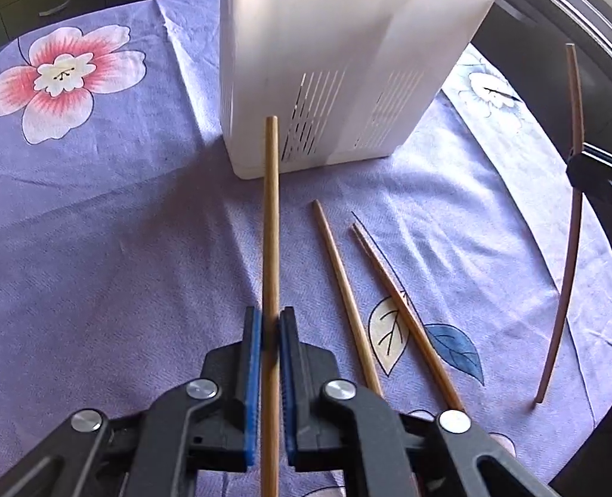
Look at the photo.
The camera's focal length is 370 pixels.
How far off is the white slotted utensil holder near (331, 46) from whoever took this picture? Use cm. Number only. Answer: 15.2
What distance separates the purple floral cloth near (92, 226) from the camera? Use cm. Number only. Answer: 20.7
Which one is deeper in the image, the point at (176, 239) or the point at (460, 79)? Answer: point at (460, 79)
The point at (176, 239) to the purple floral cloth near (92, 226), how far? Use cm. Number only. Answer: 5.9
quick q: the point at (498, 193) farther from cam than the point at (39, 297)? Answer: Yes
